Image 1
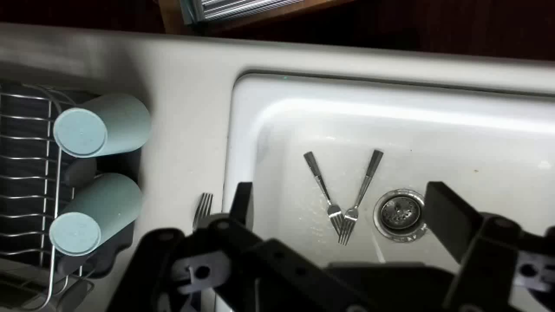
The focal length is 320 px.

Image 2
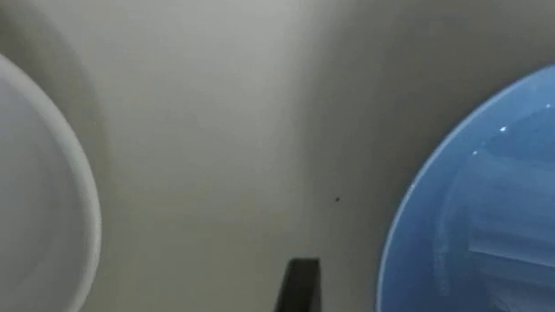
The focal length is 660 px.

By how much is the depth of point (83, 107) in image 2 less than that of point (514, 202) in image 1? 13 inches
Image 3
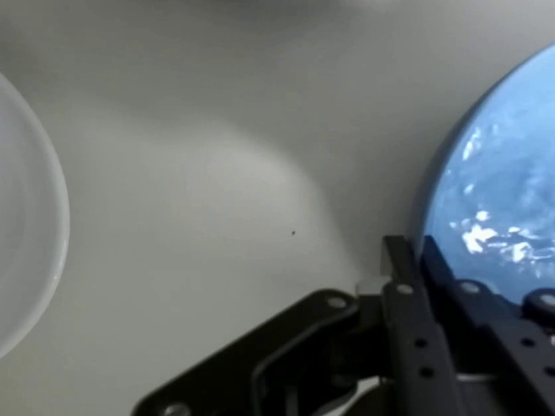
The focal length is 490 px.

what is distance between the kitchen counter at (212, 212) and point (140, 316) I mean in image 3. 2 inches
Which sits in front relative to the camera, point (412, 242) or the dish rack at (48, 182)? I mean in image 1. The dish rack at (48, 182)
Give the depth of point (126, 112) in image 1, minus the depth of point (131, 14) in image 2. 7 inches
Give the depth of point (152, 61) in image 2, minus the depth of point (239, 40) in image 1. -8 inches
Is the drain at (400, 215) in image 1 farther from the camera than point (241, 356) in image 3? Yes
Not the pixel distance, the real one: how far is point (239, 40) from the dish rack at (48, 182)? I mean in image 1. 14 inches
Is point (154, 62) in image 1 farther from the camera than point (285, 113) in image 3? Yes
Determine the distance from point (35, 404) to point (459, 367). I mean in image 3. 8 inches
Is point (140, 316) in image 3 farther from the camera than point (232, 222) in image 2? No
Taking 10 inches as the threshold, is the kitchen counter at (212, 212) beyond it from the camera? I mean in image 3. No
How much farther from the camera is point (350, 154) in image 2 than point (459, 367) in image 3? 6 inches
